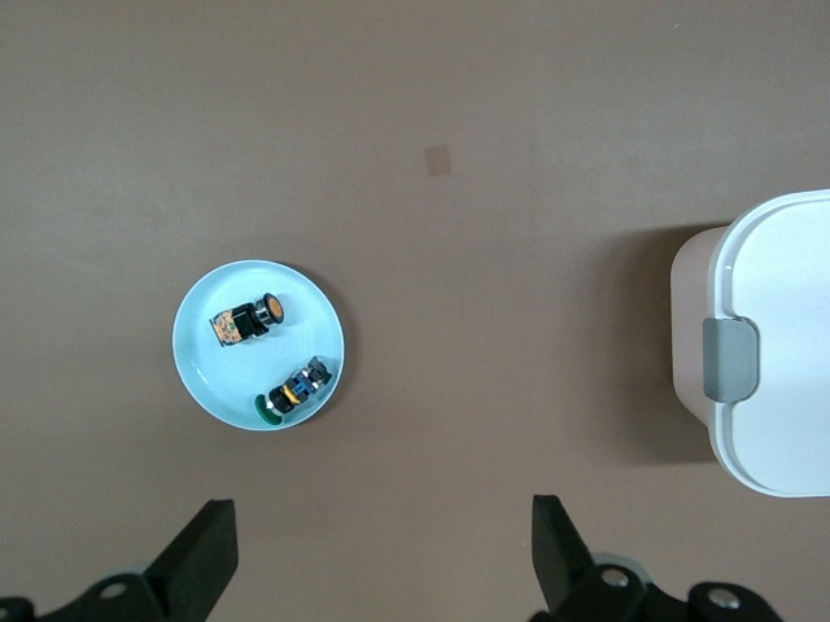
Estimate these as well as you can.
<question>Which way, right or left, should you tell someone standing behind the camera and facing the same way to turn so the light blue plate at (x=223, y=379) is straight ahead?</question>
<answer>left</answer>
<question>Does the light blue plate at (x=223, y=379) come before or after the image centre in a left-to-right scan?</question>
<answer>before</answer>
